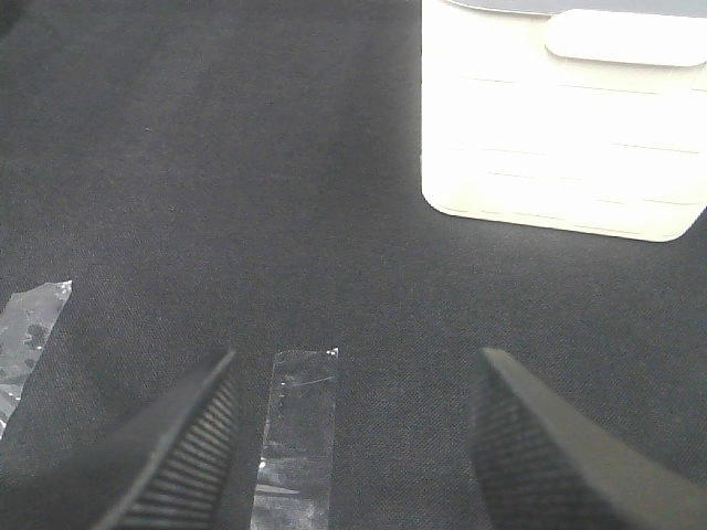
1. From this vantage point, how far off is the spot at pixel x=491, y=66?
34.2 centimetres from the camera.
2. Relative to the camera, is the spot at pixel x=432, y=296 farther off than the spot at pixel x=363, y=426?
Yes.
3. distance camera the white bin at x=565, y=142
37.7 centimetres from the camera.
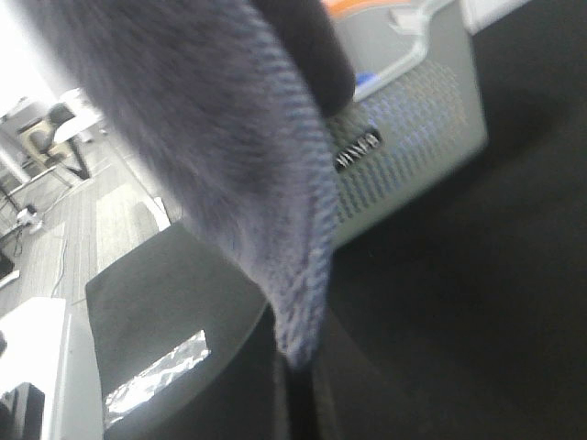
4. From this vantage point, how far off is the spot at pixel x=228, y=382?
7.5 centimetres from the camera.
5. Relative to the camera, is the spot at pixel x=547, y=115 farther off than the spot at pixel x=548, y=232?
Yes.
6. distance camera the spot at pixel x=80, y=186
399.8 centimetres from the camera.
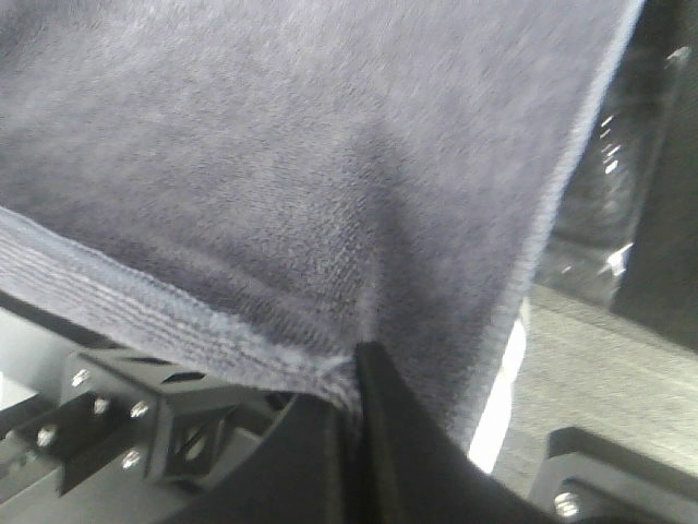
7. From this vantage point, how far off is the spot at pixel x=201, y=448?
38.8 centimetres from the camera.
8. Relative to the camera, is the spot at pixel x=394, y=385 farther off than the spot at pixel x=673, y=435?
No.
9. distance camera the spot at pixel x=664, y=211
25.8 centimetres from the camera.
